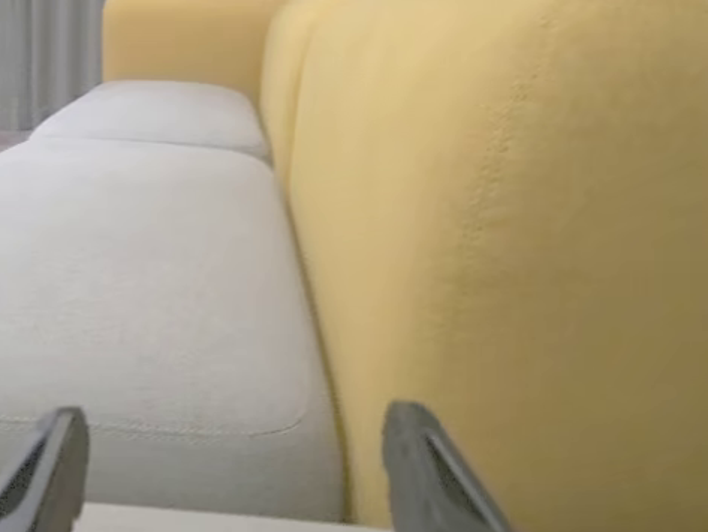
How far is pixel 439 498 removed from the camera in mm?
87

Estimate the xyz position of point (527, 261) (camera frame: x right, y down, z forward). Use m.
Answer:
(0.102, -0.001, 0.471)

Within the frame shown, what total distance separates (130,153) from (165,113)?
23.12 inches

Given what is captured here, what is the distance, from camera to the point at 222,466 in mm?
543

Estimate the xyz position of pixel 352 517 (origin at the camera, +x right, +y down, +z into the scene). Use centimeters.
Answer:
(0.0, 20.6, 59.6)

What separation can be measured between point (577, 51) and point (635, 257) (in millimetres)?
122

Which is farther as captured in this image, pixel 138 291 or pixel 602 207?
pixel 138 291

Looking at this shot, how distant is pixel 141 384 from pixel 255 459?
0.11 meters

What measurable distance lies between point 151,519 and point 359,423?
0.796 ft

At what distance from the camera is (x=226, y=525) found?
40.1 centimetres

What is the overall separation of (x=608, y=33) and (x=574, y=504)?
0.30m

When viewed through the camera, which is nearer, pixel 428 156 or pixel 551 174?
pixel 551 174

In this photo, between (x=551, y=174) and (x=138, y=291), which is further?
(x=138, y=291)

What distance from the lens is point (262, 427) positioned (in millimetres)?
570

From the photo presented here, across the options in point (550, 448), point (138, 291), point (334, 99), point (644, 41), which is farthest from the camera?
point (334, 99)

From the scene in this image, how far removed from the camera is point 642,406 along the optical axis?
50.2 centimetres

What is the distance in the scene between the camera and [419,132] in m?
0.54

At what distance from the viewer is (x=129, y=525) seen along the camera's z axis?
1.242ft

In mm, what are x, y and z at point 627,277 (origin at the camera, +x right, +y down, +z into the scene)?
(160, 9, 474)

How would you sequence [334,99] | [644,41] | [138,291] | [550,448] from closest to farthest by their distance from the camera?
[644,41]
[550,448]
[138,291]
[334,99]

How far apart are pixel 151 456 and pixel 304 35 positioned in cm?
118.0

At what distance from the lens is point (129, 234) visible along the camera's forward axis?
858 mm

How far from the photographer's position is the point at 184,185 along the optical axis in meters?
1.15
